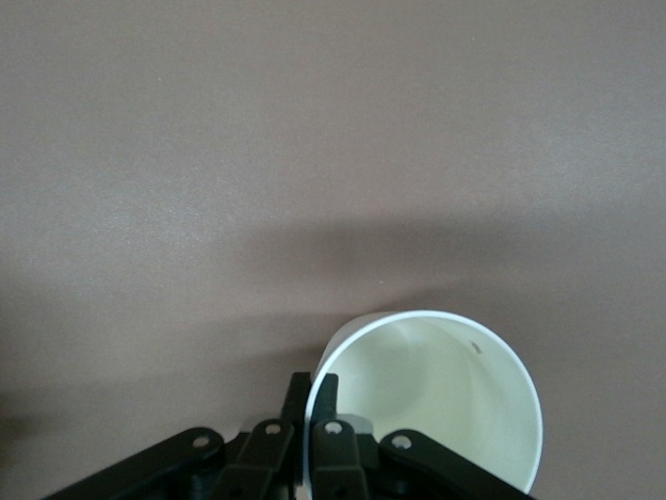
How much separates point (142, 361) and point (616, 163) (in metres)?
0.28

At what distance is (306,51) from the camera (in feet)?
0.70

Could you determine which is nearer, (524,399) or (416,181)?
(524,399)

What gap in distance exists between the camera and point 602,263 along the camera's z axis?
0.749ft

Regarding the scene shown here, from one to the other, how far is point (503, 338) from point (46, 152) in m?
0.26

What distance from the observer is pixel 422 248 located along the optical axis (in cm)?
22.1

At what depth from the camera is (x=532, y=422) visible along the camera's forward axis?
0.14m

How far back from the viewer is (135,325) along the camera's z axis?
0.699 ft

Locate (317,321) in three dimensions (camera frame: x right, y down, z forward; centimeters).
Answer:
(-0.8, 3.8, 21.9)

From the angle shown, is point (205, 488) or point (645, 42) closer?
point (205, 488)

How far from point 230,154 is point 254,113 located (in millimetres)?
24

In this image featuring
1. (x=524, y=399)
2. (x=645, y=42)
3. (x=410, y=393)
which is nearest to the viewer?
(x=524, y=399)

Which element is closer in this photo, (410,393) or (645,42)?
(410,393)

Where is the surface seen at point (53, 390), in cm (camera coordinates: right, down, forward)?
(-14.4, 7.2, 21.2)

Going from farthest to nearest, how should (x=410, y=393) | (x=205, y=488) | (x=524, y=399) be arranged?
(x=410, y=393) → (x=524, y=399) → (x=205, y=488)

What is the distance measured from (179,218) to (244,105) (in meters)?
0.07

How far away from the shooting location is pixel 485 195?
8.75 inches

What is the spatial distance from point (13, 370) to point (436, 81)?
0.867 ft

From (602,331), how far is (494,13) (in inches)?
7.28

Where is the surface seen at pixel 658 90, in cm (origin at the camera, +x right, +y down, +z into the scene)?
(18.0, -8.9, 22.6)

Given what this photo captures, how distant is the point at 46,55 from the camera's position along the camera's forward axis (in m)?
0.20

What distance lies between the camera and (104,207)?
0.21 metres

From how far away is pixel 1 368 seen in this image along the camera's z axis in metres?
0.21
